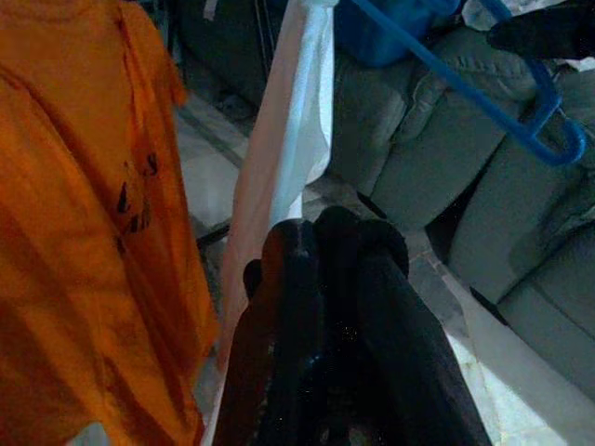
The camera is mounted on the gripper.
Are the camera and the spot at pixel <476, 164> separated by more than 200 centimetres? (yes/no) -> no
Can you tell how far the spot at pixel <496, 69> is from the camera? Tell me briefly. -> 63.2 centimetres.
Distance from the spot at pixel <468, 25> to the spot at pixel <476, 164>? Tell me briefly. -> Around 25.9 centimetres.
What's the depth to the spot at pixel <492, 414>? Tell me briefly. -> The camera is 80.5 centimetres from the spot at pixel <492, 414>.
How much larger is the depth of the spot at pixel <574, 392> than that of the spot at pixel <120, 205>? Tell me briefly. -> Approximately 60.2 centimetres.
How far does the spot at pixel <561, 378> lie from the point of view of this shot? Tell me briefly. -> I'd say 85.7 centimetres.
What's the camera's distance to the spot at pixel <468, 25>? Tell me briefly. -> I'd say 67.6 centimetres.
